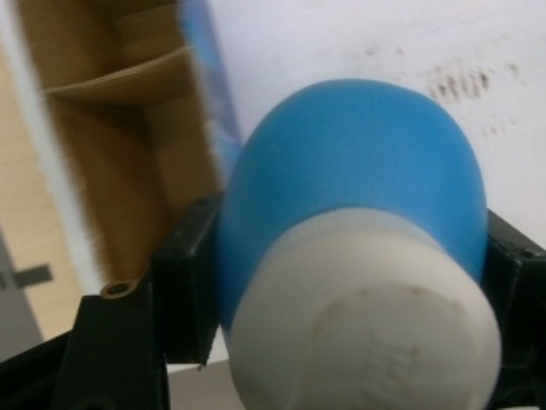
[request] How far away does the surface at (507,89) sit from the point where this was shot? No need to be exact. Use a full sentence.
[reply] The depth of the surface at (507,89) is 15 in.
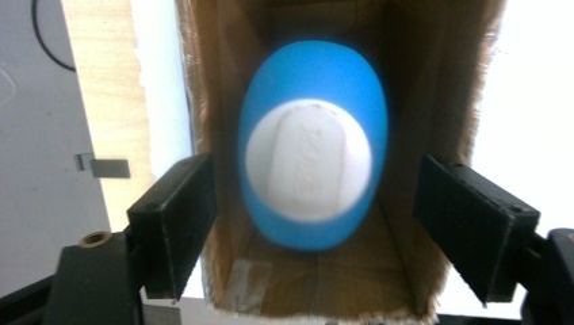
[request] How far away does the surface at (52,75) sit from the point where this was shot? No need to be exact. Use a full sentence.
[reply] The depth of the surface at (52,75) is 35 in.
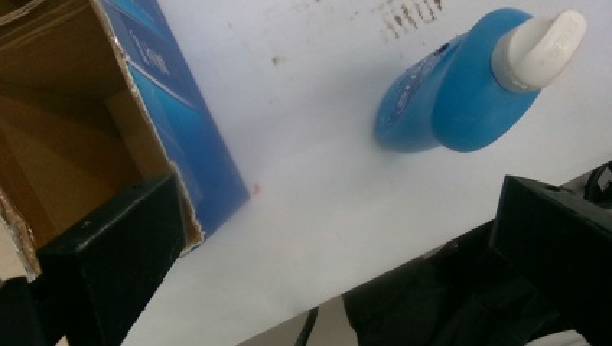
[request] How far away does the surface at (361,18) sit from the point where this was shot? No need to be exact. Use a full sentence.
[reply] The depth of the surface at (361,18) is 13 in.
